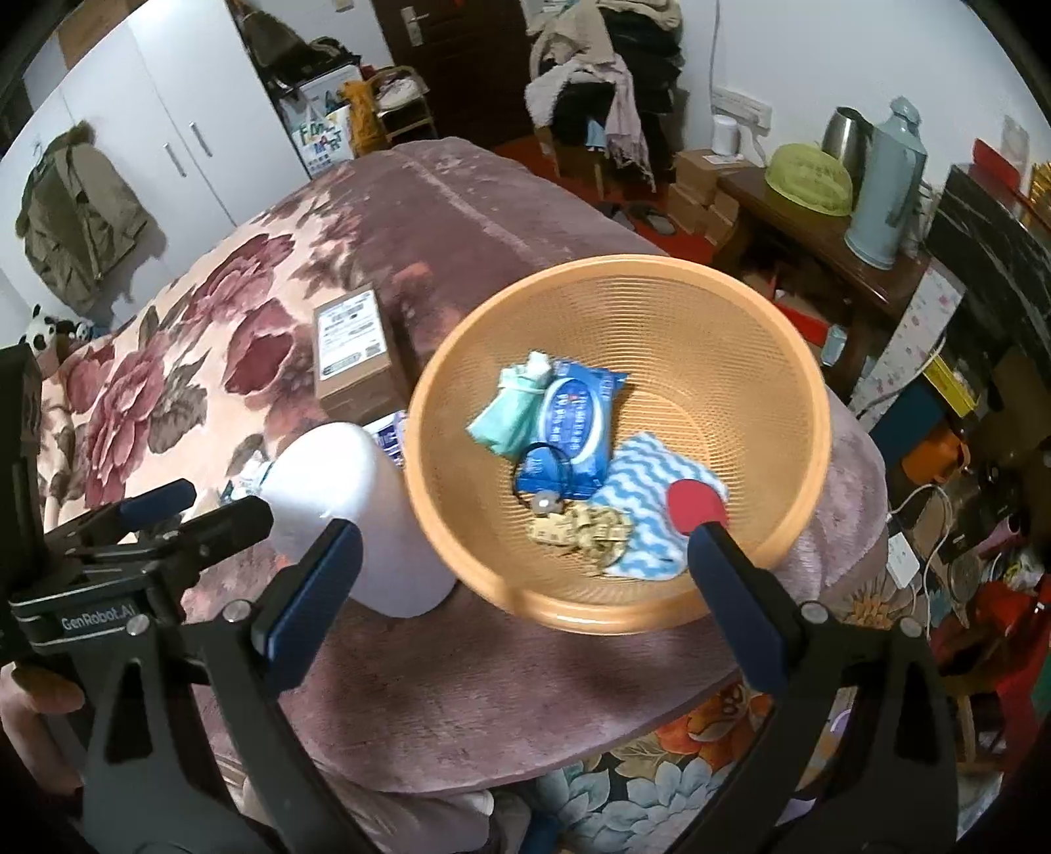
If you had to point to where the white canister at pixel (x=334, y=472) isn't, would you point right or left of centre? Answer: right
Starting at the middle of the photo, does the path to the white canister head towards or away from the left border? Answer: towards
